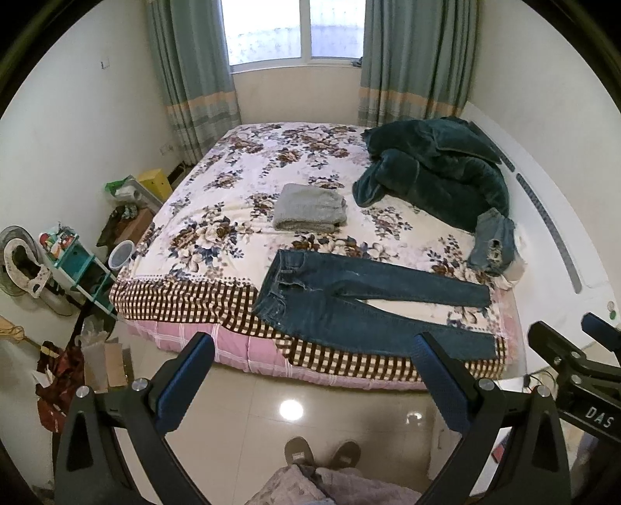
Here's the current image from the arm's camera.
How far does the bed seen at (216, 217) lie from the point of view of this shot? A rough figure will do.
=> Around 1.07 meters
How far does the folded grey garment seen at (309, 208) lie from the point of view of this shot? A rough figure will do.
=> Around 0.96 meters
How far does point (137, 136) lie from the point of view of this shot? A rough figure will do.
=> Around 1.54 meters
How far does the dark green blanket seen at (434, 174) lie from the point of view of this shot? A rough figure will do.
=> Around 0.99 meters
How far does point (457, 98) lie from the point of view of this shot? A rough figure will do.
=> Around 1.31 meters
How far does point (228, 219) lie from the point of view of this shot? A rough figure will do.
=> Around 1.06 meters
